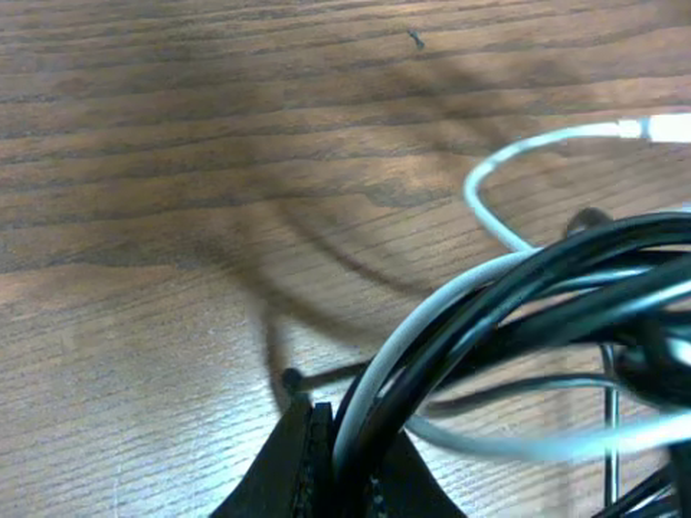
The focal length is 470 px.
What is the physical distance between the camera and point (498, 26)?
0.21m

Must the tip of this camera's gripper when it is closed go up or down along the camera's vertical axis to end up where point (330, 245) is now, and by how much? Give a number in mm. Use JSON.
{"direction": "up", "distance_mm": 39}

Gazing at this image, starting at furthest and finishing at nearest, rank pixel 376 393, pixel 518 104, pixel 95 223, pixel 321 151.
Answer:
pixel 518 104
pixel 321 151
pixel 95 223
pixel 376 393

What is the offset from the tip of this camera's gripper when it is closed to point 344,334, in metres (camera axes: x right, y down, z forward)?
(0.002, -0.003, 0.093)

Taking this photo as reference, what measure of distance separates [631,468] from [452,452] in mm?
90

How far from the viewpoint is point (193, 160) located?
0.18 m

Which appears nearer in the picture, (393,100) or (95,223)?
(95,223)

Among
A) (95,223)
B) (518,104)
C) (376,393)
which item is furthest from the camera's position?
(518,104)

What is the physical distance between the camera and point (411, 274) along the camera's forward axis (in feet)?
0.65

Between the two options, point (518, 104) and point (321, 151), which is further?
point (518, 104)

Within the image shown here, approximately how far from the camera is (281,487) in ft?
0.20

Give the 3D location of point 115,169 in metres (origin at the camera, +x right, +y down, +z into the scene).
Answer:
(-0.086, -0.034, 0.174)

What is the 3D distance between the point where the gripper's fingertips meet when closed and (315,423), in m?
0.01

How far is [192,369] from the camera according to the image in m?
0.17

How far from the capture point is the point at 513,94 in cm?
21.4

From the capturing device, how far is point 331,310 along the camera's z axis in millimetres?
188

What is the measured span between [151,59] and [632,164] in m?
0.22

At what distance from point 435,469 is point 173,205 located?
15.0cm

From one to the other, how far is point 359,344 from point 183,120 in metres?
0.11

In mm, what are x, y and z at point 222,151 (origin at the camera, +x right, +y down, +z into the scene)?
(-48, -42, 183)

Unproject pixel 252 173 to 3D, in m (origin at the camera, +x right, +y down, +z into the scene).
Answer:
(-0.037, -0.034, 0.185)

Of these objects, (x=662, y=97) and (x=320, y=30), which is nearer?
(x=320, y=30)

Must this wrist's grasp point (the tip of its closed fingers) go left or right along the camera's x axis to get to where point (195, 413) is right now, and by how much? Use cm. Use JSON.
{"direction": "left", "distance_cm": 5.4}

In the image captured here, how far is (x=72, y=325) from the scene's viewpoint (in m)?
0.17

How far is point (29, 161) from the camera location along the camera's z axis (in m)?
0.17

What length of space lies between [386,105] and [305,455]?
0.16 metres

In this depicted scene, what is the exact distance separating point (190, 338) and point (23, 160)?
8.9cm
